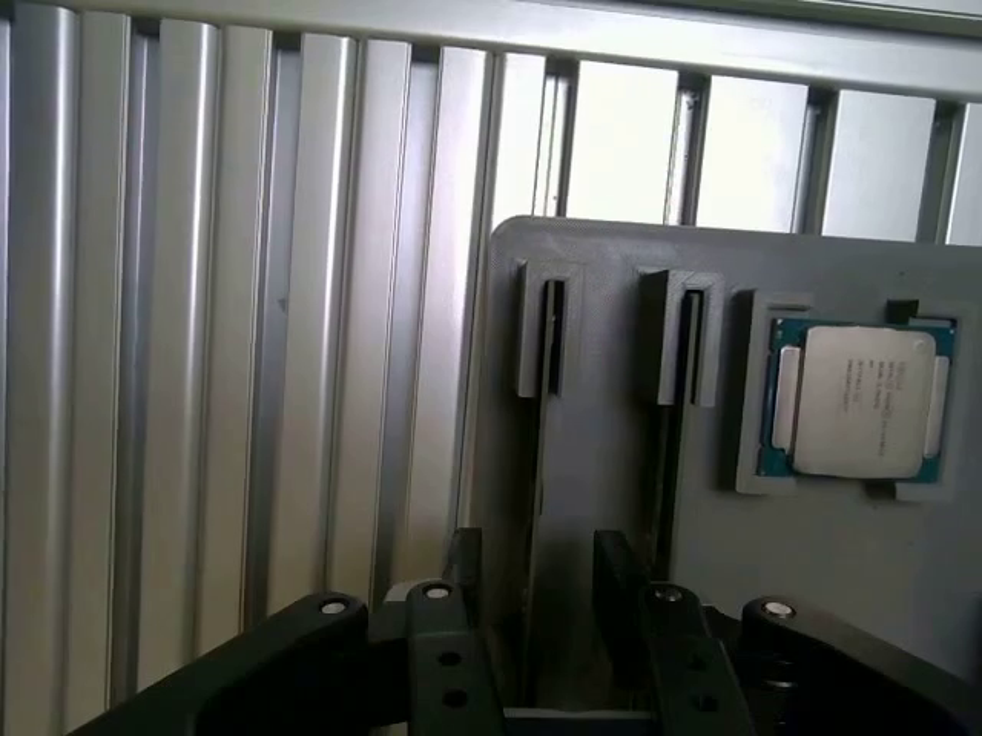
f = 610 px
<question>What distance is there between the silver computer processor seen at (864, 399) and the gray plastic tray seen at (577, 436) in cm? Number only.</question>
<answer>8.0</answer>
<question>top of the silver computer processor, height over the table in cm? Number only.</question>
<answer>2.2</answer>
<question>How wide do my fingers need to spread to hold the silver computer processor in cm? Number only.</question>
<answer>3.8</answer>
